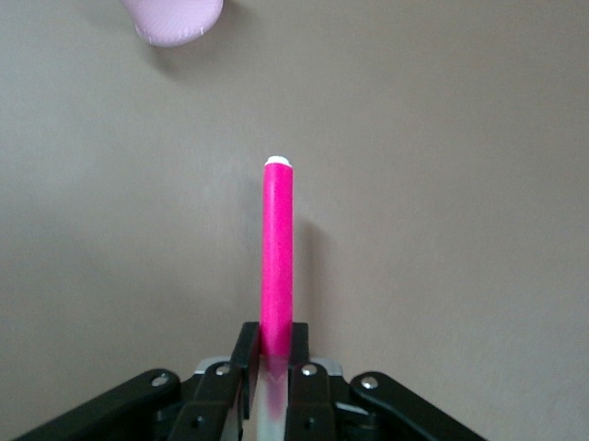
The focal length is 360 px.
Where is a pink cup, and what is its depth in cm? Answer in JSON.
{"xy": [172, 18], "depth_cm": 27.6}
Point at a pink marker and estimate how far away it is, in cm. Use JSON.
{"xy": [277, 257], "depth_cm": 16.1}
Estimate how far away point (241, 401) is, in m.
0.119
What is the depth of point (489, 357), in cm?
18.3
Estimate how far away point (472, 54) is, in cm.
24.9
